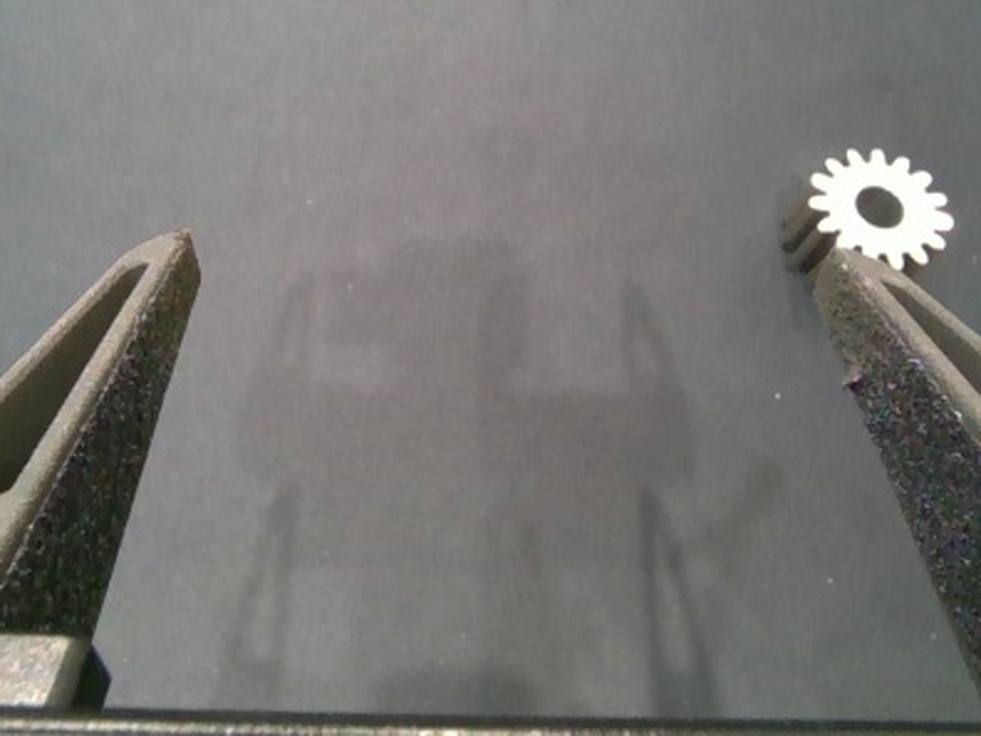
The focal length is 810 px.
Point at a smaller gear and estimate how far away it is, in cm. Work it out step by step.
Location: (873, 214)
Endpoints: (795, 211), (941, 207)
Size in pixels = sqrt((941 - 795)^2 + (211 - 207)^2) = 146 px
True size: about 4.2 cm
Distance from the camera = focal length * true size / size in pixels = 810 * 4.2 / 146 = 23.3 cm
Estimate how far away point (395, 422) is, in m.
0.24
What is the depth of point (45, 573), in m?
0.07
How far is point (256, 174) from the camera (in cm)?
27.3
